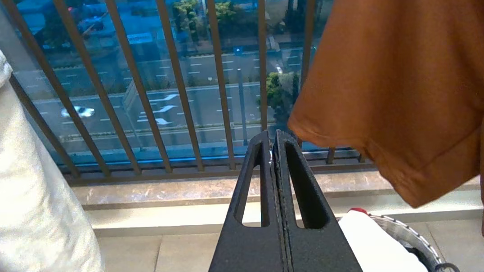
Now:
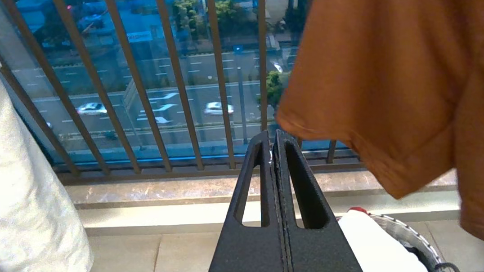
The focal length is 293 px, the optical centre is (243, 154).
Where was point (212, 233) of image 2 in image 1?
[213, 234]
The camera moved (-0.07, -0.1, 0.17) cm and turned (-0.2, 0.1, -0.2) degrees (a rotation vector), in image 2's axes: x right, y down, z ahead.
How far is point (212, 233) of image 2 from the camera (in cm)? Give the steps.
Same point in image 1: (213, 234)
Lens distortion: small
With the camera's turn undone = (213, 234) rotated by (0.2, -0.1, 0.2) degrees = (212, 233)
Disparity in x = 212 - 212 = 0 px, too small to triangulate
Depth ≈ 118.3 cm
